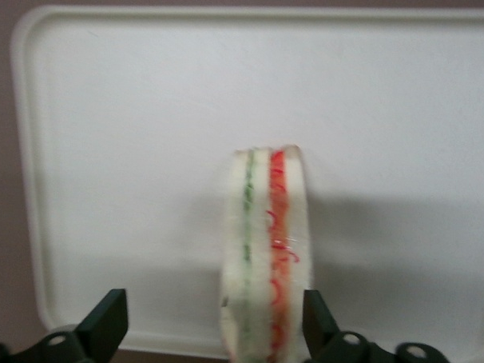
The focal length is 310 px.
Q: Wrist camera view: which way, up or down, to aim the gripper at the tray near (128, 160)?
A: up
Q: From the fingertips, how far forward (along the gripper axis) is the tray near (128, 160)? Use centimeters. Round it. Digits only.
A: 9
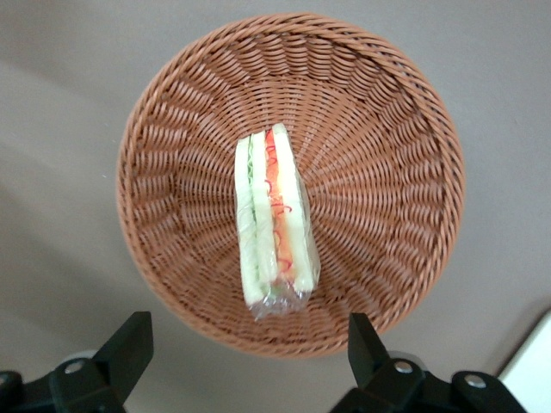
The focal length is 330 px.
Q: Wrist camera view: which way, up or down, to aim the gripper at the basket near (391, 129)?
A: up
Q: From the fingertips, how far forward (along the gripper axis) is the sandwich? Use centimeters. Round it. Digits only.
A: 8
